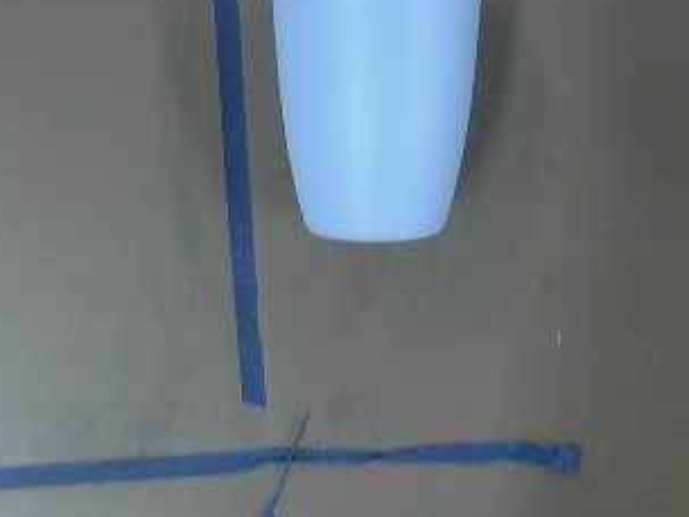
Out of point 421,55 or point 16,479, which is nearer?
point 421,55

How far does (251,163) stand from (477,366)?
12.7 centimetres

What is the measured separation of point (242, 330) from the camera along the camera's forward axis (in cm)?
43.7

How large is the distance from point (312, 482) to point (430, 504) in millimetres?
51

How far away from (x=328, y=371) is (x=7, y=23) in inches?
7.69

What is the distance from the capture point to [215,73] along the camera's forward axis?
43.0cm

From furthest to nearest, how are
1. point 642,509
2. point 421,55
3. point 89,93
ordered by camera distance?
1. point 642,509
2. point 89,93
3. point 421,55

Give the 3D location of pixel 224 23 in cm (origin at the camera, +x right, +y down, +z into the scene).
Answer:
(-4.9, -9.6, 42.9)

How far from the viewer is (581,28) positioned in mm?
440

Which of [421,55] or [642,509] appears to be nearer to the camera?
[421,55]

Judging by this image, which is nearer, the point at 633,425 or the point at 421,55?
the point at 421,55

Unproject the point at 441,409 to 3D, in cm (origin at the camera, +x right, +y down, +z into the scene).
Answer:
(4.0, 6.4, 44.6)

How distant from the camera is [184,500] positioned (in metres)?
0.439

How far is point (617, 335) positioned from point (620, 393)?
25 millimetres

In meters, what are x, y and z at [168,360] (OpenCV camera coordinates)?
(-0.074, 0.043, 0.435)

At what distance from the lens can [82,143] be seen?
1.398 ft

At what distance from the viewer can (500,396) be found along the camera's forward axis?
0.447 meters

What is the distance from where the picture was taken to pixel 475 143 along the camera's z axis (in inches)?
17.35

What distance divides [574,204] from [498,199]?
0.104ft

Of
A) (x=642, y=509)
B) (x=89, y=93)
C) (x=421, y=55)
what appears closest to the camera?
(x=421, y=55)

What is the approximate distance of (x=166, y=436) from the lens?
43.7cm

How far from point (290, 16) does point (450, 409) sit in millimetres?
177

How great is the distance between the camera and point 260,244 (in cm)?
43.6
